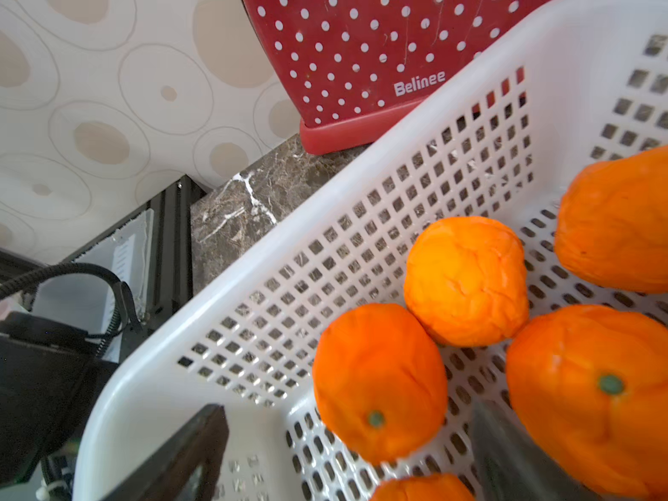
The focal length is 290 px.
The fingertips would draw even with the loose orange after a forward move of 0.025 m.
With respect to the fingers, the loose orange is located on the right.
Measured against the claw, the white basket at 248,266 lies left.
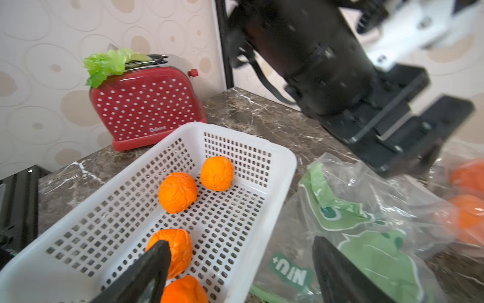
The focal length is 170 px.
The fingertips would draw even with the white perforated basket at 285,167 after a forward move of 0.192 m.
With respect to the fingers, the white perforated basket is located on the right.
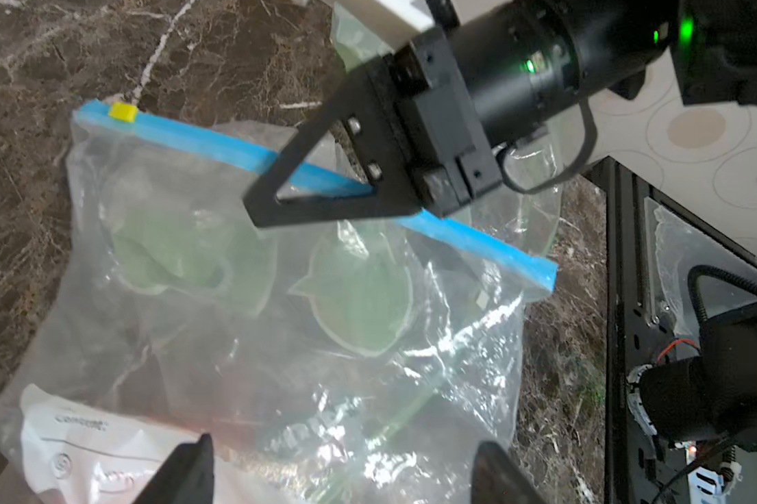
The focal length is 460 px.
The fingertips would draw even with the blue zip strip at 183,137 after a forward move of 0.165 m.
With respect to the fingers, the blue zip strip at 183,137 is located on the left.
